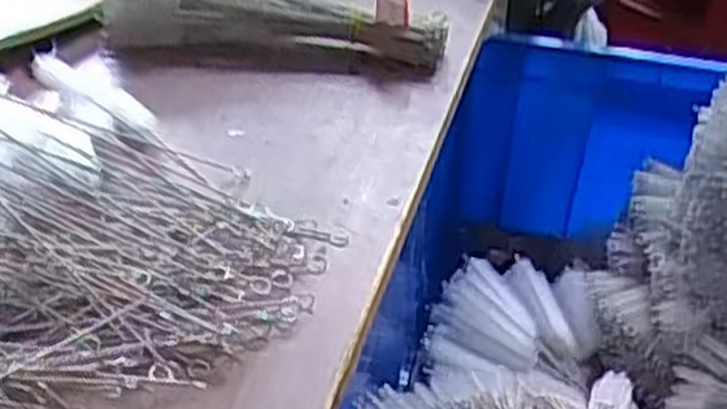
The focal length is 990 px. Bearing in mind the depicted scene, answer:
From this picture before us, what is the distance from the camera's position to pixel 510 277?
93.9 cm

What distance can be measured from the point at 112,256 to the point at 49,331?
46 mm

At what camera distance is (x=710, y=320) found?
76.8cm

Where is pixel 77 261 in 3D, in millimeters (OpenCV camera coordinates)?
(-134, 27, 466)

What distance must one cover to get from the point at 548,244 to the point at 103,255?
670mm

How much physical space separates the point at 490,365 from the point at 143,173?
1.320ft

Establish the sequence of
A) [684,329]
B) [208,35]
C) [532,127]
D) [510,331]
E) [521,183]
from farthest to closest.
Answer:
1. [521,183]
2. [532,127]
3. [510,331]
4. [684,329]
5. [208,35]

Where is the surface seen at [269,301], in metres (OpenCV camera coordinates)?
(-0.046, 0.048, 0.482)

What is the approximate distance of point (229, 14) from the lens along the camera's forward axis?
655 mm

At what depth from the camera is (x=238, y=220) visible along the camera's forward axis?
519mm

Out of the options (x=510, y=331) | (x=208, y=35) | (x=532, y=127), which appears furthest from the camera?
(x=532, y=127)

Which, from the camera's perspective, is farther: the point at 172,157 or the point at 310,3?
the point at 310,3

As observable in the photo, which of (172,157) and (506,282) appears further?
(506,282)

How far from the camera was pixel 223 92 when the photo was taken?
2.116 feet

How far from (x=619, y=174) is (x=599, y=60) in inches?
8.82

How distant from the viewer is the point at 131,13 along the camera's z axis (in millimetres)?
665

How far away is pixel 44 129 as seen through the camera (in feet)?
1.73

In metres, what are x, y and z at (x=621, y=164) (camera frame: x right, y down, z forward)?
(0.287, -0.045, 1.104)

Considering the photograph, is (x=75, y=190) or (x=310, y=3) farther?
(x=310, y=3)

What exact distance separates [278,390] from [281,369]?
13mm

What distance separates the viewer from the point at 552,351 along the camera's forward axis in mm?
897

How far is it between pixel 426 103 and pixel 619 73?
38.6 centimetres

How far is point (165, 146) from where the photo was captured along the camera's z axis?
0.56 m
